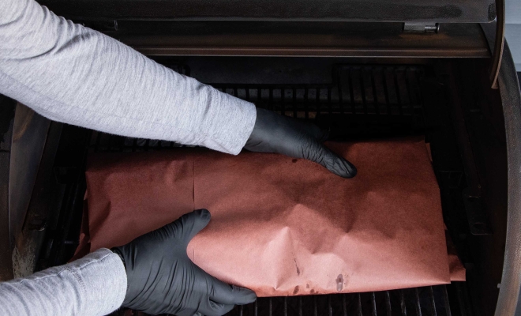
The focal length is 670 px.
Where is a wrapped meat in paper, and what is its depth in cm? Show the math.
Position in the image: (282, 214)
Edges: (90, 198), (444, 230)
Size in the image = sqrt((444 - 90)^2 + (230 - 198)^2) = 355 px
True size ≈ 49.7 cm
Distance = focal length * true size / size in the image = 670 * 49.7 / 355 = 93.8 cm
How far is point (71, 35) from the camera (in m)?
0.777
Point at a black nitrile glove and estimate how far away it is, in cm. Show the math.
Position in the image: (295, 141)
Edges: (255, 124), (355, 167)
Size in the image = sqrt((355 - 255)^2 + (167 - 124)^2) = 109 px
True size ≈ 15.5 cm
Distance = focal length * true size / size in the image = 670 * 15.5 / 109 = 95.3 cm
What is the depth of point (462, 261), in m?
0.940
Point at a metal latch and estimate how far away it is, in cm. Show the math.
Position in the image: (421, 28)
Edges: (402, 28), (439, 28)
Size in the image = 439 - 402 = 37 px
True size ≈ 4.6 cm
Distance = focal length * true size / size in the image = 670 * 4.6 / 37 = 83.3 cm
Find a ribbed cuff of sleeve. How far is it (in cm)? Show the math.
Position in the image: (229, 123)
Edges: (221, 151), (237, 98)
Size in the image = sqrt((237 - 221)^2 + (151 - 98)^2) = 55 px
True size ≈ 7.3 cm
Distance = focal length * true size / size in the image = 670 * 7.3 / 55 = 88.9 cm
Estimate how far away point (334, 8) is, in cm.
82.7
